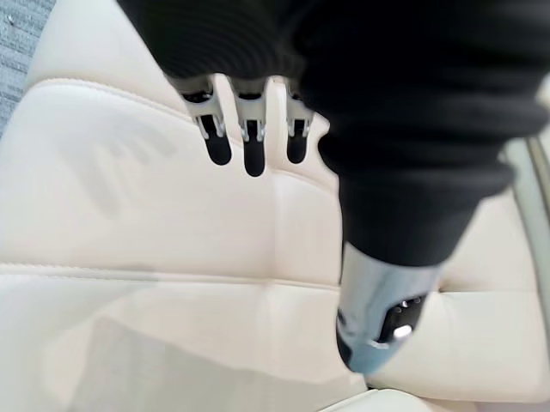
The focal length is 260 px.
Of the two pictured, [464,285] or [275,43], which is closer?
[275,43]

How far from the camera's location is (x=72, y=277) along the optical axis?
0.212 metres

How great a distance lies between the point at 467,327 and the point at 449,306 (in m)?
0.046

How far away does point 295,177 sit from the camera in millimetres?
474

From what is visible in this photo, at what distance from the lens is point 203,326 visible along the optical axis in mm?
287

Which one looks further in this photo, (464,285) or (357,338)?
(464,285)

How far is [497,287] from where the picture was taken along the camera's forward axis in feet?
1.759

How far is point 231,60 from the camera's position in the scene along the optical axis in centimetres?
6.7

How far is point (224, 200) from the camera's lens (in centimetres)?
34.5

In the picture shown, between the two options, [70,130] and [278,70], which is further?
[70,130]

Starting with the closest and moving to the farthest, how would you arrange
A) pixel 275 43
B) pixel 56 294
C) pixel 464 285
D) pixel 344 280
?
pixel 275 43
pixel 344 280
pixel 56 294
pixel 464 285

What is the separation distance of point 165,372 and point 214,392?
0.217 ft

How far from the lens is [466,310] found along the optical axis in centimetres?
53.1

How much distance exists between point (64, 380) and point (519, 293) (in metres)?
0.735

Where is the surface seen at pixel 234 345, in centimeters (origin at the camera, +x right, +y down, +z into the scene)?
(-5.9, 16.0, 31.2)

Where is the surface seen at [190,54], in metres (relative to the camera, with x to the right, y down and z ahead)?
(-0.024, -0.041, 0.067)

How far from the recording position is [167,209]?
0.283 m

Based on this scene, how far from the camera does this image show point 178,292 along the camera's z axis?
273 mm

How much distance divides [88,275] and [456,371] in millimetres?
626

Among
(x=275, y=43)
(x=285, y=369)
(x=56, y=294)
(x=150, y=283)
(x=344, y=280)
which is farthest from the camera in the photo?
(x=285, y=369)

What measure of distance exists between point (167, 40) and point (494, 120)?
7.3cm

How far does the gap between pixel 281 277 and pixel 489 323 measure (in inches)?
17.51

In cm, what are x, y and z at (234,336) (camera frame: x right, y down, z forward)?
(-5.9, 15.0, 31.5)
